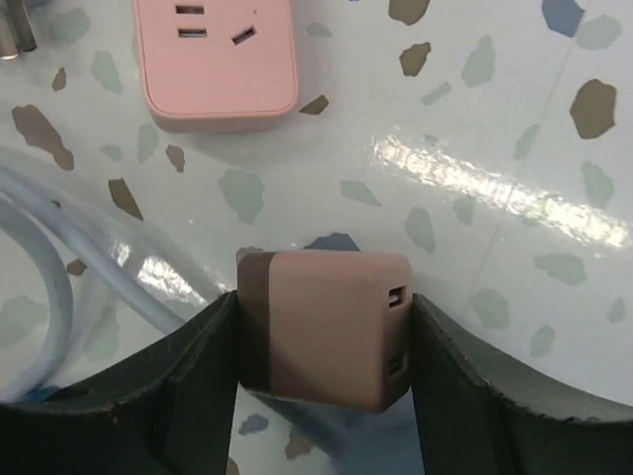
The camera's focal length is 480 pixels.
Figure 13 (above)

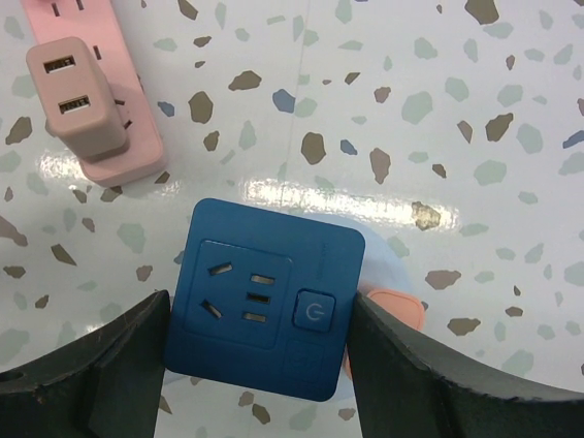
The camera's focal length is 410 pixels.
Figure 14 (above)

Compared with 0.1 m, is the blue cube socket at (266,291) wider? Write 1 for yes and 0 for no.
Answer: 0
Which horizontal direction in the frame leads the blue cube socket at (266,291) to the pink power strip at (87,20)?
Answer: Left
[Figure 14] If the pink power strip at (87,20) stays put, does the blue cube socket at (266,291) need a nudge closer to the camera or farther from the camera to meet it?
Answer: Farther
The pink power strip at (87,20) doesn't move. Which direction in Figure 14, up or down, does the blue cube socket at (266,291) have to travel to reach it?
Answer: Up
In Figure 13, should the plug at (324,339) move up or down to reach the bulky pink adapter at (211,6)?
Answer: Up
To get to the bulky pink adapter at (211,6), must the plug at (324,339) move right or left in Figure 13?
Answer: Left
